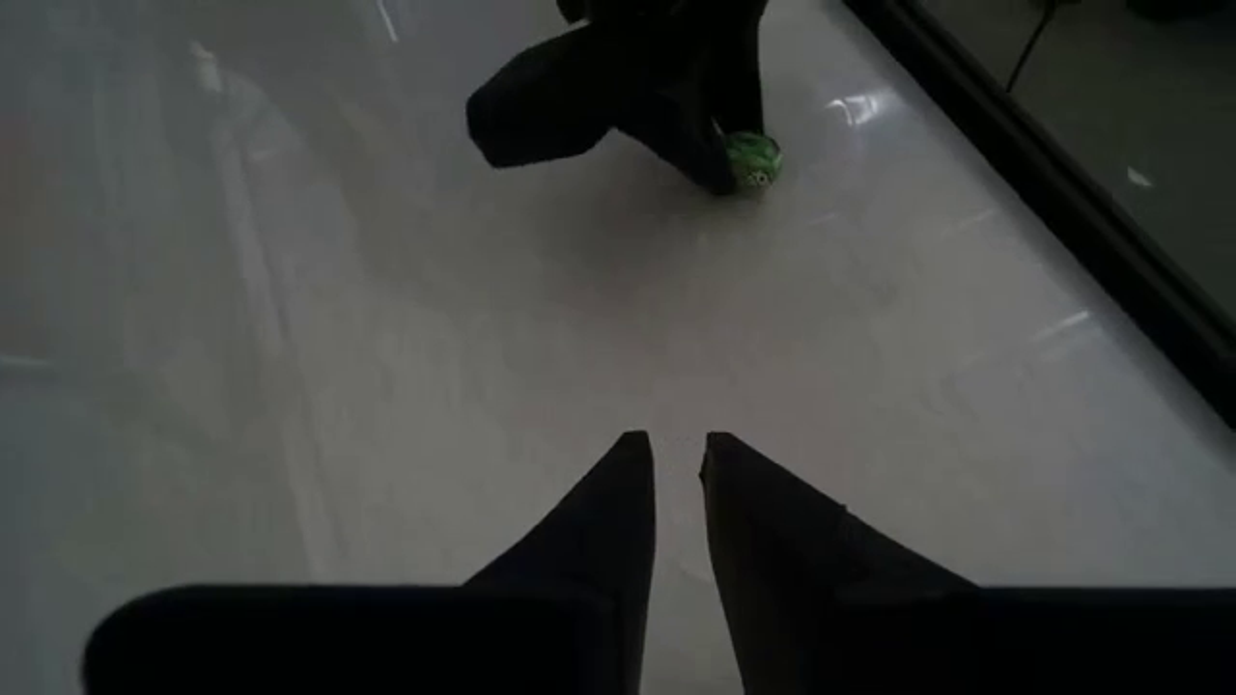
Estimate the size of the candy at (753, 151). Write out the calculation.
Real span: about 2.5 cm
Endpoints: (749, 131), (762, 185)
Span in pixels = sqrt((762 - 749)^2 + (185 - 131)^2) = 56 px
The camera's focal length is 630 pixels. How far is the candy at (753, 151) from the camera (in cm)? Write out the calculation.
Distance = focal length * real span / span in pixels = 630 * 2.5 / 56 = 28.1 cm
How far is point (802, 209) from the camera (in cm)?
29.2
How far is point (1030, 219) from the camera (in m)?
0.29
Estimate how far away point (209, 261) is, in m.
0.27
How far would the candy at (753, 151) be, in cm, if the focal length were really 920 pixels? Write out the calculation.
Distance = focal length * real span / span in pixels = 920 * 2.5 / 56 = 41.1 cm
